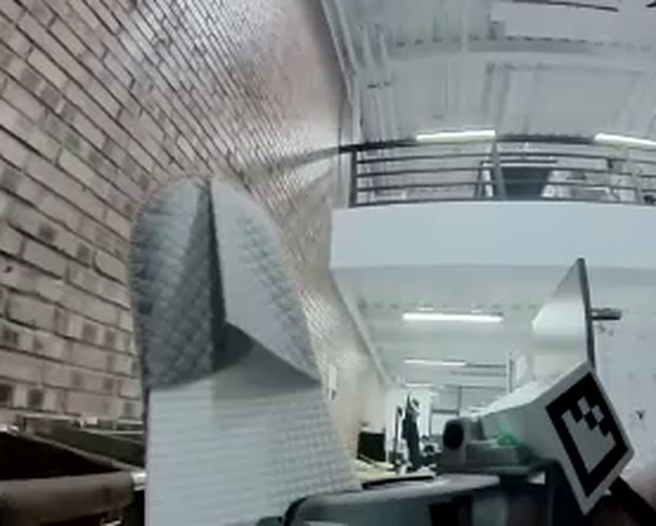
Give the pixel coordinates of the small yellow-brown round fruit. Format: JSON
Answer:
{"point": null}
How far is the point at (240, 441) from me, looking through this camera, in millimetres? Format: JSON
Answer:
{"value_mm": 145}
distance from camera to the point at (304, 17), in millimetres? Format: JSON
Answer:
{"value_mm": 2984}
